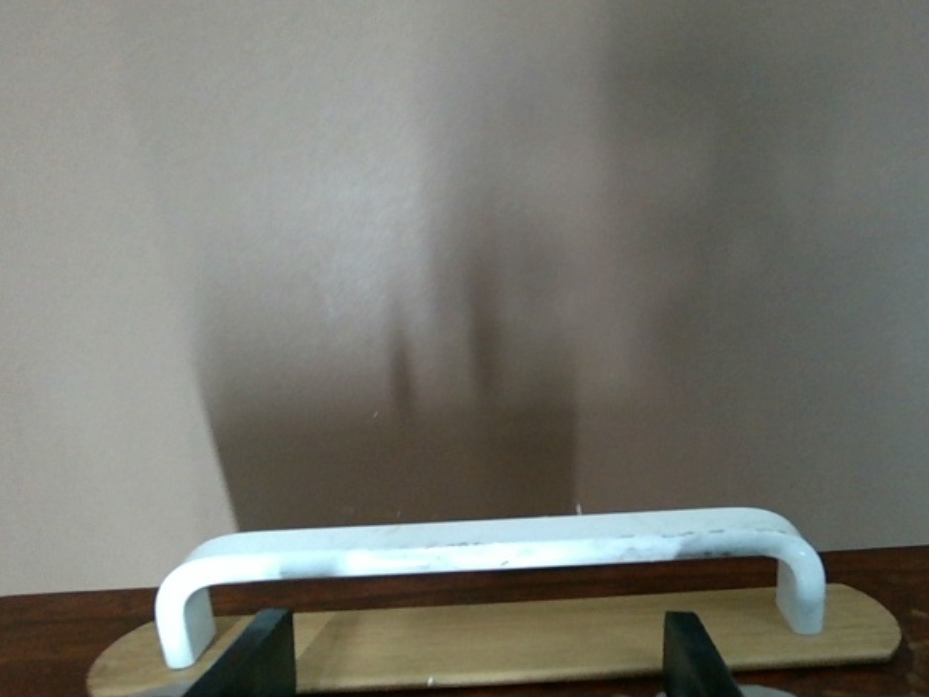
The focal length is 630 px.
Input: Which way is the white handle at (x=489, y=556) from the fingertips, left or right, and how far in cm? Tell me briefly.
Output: 0.3 centimetres right.
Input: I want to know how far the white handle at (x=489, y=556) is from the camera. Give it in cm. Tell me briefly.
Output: Estimated at 15.3 centimetres.
